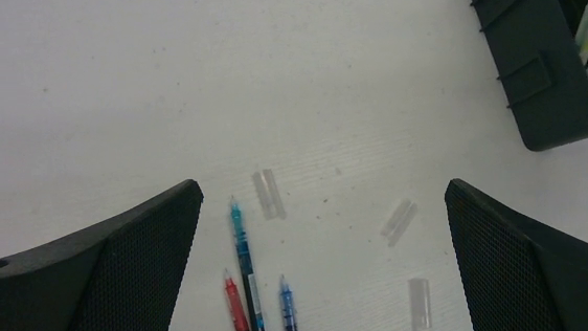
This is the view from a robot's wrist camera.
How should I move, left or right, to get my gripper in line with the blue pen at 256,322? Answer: left
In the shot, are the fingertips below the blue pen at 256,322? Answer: no
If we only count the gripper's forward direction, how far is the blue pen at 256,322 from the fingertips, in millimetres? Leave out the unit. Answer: 24
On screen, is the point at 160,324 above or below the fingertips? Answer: below
